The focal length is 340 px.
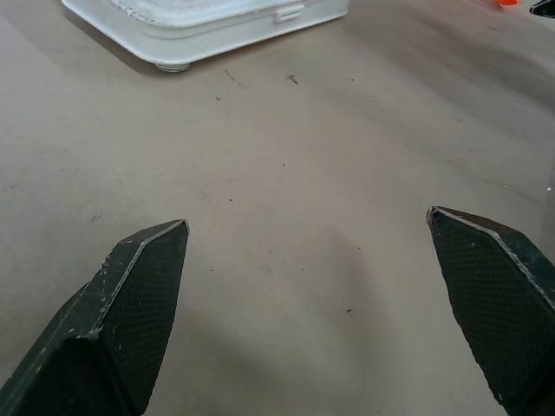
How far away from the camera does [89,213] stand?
122mm

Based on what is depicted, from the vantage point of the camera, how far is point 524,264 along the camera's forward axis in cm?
6.5

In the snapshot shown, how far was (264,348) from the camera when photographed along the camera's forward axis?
10.8 cm

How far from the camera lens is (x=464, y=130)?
0.722 feet

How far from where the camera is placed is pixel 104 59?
0.587 feet

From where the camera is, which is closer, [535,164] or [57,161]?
[57,161]

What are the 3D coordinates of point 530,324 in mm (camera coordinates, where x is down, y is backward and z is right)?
(21, -61, 46)

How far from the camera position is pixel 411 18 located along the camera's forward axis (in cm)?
32.9

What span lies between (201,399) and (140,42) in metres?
0.160

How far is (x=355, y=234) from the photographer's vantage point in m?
0.144

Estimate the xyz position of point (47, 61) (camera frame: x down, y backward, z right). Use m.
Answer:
(-0.074, -0.168, -0.114)

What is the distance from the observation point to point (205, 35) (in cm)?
17.9

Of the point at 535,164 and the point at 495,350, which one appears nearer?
the point at 495,350

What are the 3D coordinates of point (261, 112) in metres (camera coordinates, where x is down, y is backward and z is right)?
(-0.051, -0.181, -0.008)

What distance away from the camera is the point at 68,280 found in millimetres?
107

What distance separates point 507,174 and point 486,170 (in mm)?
16

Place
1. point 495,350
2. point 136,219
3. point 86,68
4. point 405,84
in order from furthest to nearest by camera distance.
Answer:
1. point 405,84
2. point 86,68
3. point 136,219
4. point 495,350

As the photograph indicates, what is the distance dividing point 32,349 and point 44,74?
0.494ft

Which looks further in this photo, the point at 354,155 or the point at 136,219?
the point at 354,155

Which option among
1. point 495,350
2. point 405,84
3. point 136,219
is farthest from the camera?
point 405,84

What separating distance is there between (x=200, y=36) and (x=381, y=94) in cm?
11.7

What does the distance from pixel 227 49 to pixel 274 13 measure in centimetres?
4.2
